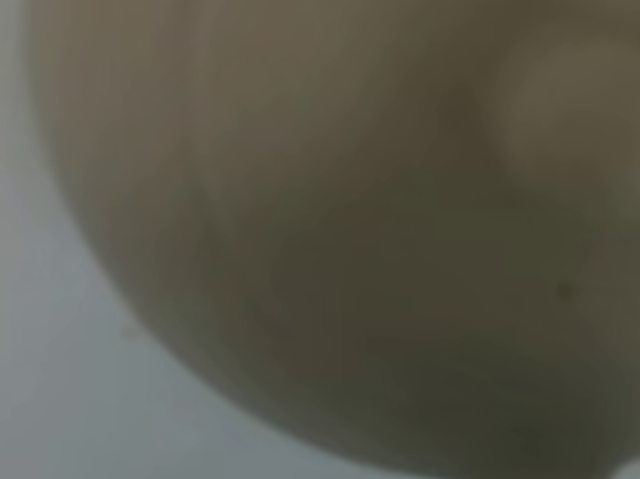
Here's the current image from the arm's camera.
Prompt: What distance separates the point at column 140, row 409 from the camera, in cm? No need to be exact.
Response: The point at column 140, row 409 sits about 19cm away.

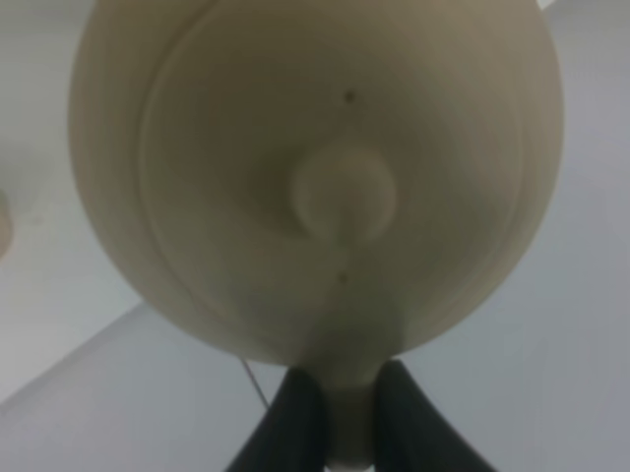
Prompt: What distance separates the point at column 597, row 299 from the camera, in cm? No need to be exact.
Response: The point at column 597, row 299 sits about 41cm away.

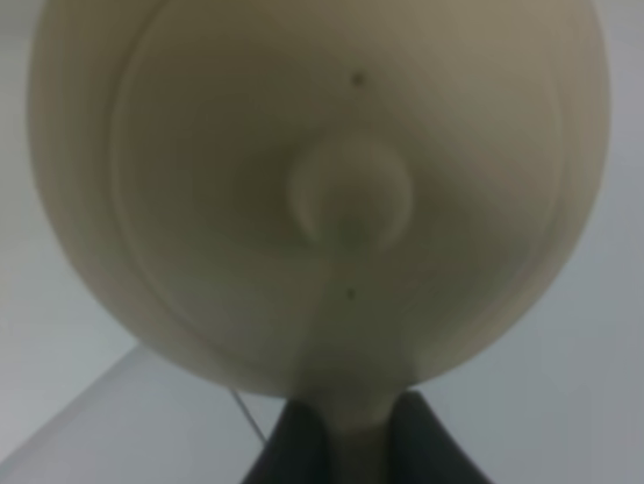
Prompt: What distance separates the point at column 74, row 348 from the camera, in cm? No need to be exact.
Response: The point at column 74, row 348 sits about 41cm away.

